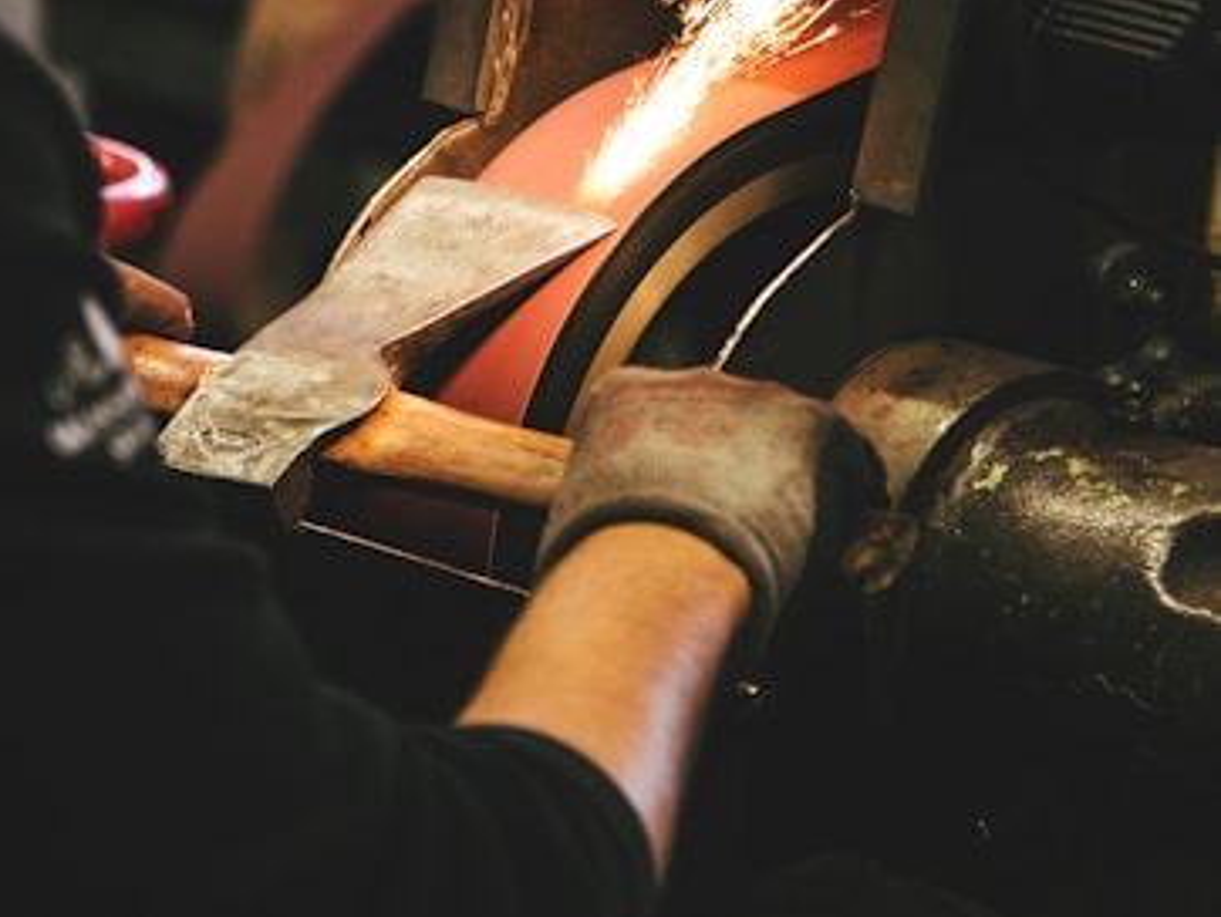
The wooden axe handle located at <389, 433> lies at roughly 163 cm from the camera.
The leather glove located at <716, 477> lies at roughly 151 cm from the camera.
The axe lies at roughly 167 cm from the camera.
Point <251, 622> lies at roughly 131 cm from the camera.
